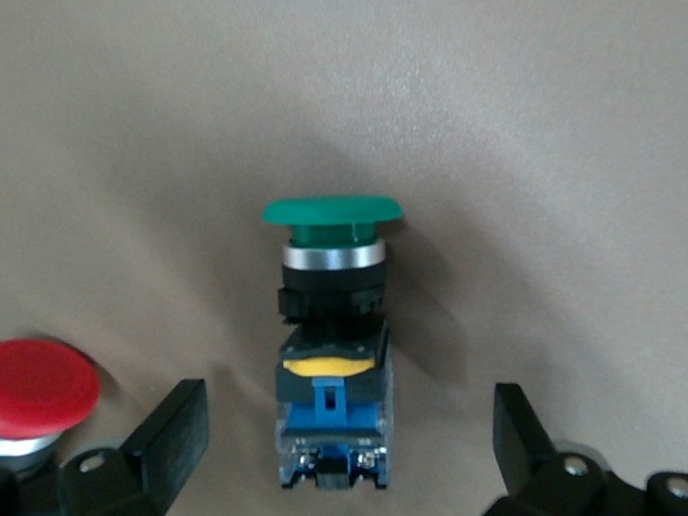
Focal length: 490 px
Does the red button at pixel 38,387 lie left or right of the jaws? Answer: Left.
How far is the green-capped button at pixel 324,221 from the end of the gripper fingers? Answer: 7.0 cm.
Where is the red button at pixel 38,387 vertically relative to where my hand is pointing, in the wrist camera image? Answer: Up by 1.0 cm.
